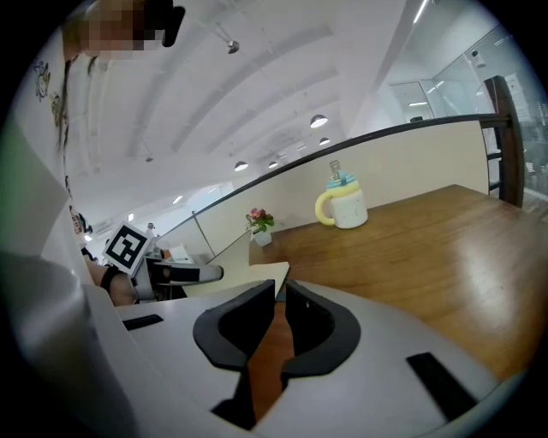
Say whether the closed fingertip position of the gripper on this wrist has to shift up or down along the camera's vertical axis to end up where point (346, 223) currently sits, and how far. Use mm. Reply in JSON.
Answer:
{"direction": "up", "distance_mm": 32}

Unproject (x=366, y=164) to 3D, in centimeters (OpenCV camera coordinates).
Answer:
(31.5, -19.2, 40.4)

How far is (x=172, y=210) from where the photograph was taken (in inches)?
162.96

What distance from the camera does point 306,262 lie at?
322 mm

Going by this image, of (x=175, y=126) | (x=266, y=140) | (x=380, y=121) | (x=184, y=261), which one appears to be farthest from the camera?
(x=266, y=140)

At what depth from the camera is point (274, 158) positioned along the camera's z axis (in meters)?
5.355

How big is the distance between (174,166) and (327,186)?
16.848 ft

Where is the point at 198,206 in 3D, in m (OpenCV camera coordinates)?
(-3.280, -0.419, 4.665)

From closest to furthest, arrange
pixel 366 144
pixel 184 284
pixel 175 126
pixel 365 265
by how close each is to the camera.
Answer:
pixel 184 284
pixel 365 265
pixel 366 144
pixel 175 126

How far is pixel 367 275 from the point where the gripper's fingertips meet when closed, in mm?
201

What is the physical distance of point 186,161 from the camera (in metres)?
3.805

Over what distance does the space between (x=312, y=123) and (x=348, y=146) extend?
3.538 metres

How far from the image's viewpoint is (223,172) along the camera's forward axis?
471.3 centimetres

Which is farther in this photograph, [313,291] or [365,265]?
[365,265]

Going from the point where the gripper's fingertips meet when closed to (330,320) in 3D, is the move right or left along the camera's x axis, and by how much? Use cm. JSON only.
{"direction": "right", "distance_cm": 3.3}

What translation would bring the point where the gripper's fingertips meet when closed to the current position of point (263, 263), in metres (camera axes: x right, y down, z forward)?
(-0.047, 0.096, 0.296)

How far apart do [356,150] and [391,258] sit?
0.384 meters

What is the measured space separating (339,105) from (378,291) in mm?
4989

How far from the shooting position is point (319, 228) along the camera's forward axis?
475 mm

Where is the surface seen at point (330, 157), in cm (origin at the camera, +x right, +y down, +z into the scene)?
(19.1, -22.4, 44.5)

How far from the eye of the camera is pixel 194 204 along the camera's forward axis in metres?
4.605

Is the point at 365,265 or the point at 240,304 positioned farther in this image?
the point at 365,265

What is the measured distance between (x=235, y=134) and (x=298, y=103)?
2.392 m

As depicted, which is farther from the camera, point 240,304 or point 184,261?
point 184,261

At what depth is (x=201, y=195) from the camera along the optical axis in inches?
185.37

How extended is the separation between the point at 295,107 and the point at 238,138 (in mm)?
2243

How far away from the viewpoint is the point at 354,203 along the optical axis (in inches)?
13.77
